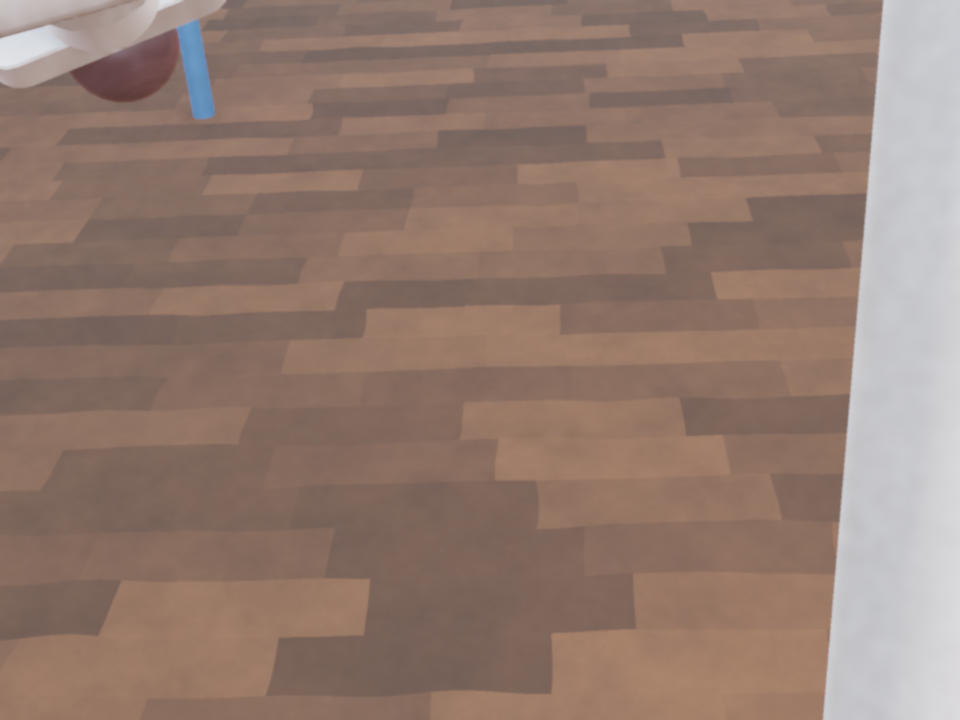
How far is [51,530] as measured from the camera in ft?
3.174

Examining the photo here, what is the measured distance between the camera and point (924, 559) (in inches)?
15.14

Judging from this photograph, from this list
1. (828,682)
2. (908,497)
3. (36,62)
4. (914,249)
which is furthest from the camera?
(36,62)

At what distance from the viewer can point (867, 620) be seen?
1.359 ft

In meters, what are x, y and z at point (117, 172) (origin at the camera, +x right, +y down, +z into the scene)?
(-0.430, -0.222, 1.530)

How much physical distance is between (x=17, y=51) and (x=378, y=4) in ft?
4.769

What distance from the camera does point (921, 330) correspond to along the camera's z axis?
0.350 metres

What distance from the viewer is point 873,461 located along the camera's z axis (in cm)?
38.6

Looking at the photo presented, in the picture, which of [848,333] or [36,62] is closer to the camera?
[36,62]

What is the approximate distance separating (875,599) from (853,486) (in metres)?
0.037

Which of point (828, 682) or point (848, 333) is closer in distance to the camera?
point (828, 682)

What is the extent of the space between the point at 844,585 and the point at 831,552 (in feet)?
1.611

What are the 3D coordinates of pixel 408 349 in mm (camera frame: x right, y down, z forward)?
(-64, -9, 1156)

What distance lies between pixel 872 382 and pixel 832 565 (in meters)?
0.543

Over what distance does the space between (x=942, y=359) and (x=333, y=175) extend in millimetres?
1193

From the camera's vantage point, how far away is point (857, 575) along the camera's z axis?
41.2 centimetres

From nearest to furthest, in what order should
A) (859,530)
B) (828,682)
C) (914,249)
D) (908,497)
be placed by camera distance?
(914,249), (908,497), (859,530), (828,682)

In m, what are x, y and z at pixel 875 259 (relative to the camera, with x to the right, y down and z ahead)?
(0.111, -0.028, 0.362)

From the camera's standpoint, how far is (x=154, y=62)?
726 millimetres

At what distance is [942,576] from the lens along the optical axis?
1.258 feet

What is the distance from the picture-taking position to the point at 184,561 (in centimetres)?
92.9

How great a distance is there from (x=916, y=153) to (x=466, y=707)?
55.1cm
